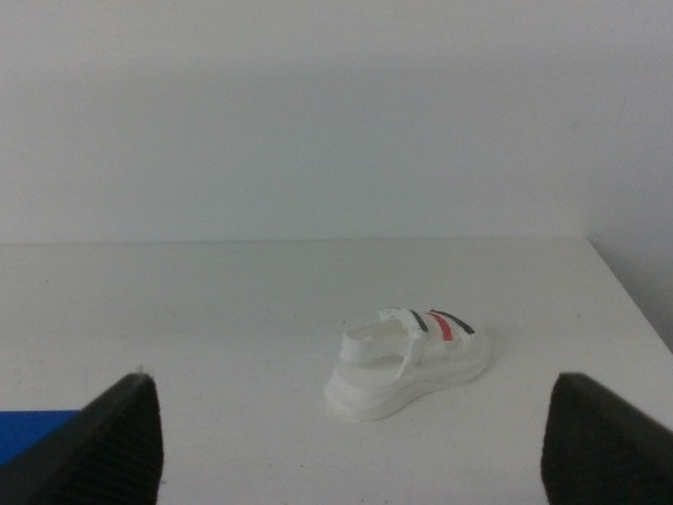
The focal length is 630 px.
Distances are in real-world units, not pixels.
the point at x=142, y=387 / the point at x=153, y=59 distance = 53 centimeters
the point at x=424, y=246 / the point at x=393, y=142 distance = 11 centimeters
the point at x=274, y=387 ↔ the point at x=27, y=98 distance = 39 centimeters
the point at x=274, y=387 observed depth = 43 centimeters
depth at the point at x=424, y=246 = 64 centimeters
